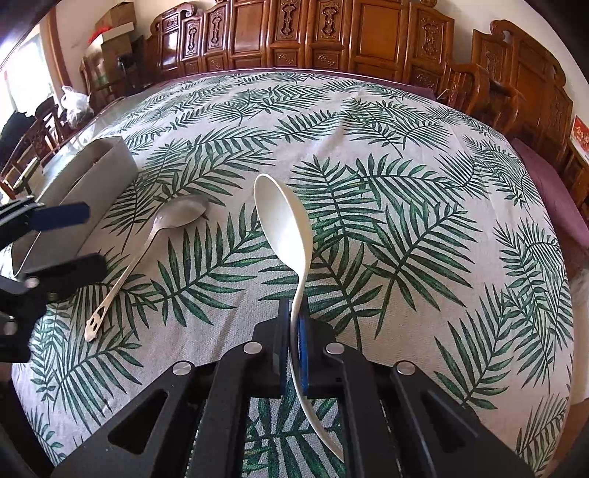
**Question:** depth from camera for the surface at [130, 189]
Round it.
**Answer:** Around 21 cm.

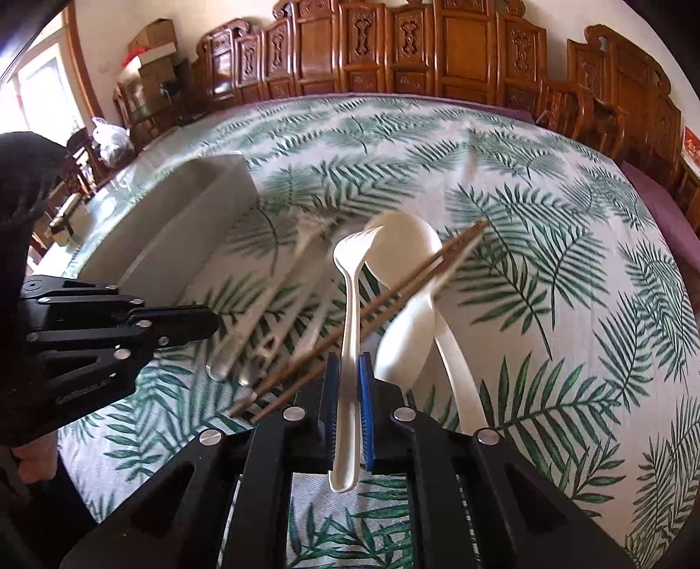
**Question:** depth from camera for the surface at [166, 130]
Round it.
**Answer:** Around 124 cm.

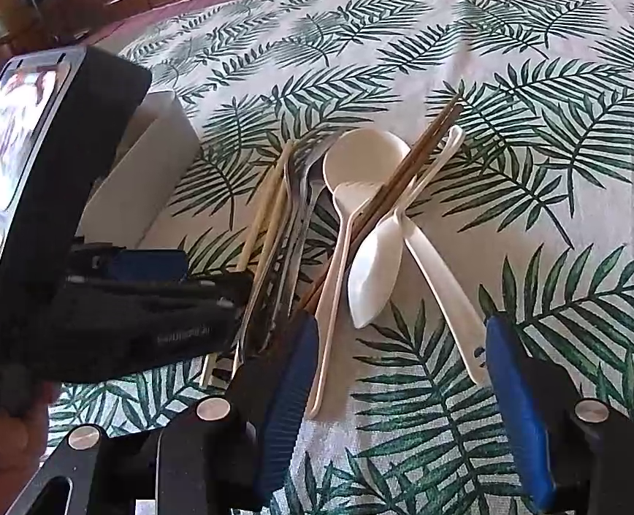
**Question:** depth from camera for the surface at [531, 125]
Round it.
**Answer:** Around 27 cm.

